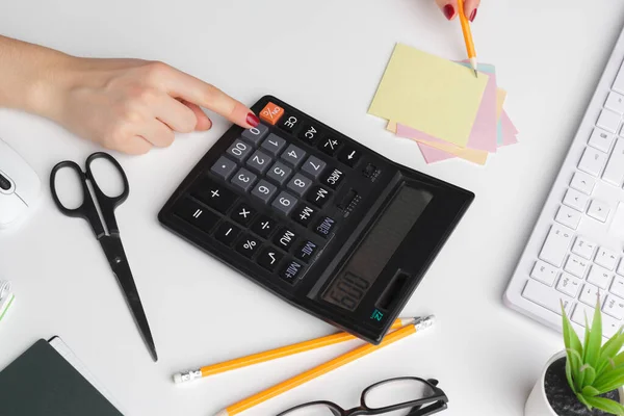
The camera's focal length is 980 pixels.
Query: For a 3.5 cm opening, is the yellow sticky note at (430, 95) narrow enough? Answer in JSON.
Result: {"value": false}
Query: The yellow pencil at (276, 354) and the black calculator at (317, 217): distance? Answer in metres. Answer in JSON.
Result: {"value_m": 0.109}
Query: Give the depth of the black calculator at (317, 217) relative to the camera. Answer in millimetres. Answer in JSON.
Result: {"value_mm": 734}
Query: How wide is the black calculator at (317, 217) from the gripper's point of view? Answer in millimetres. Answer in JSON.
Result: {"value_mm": 131}
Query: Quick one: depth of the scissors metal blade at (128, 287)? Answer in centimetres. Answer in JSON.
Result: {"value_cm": 71.2}
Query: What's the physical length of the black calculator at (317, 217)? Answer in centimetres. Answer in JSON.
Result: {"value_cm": 19.3}
